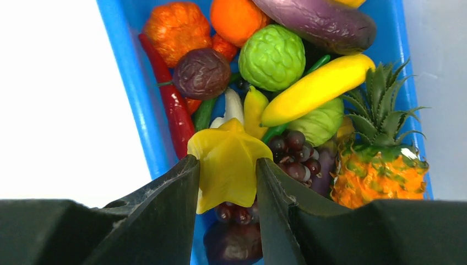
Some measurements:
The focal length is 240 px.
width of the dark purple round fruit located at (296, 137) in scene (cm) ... 2.0
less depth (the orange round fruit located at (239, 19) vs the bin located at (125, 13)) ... bin
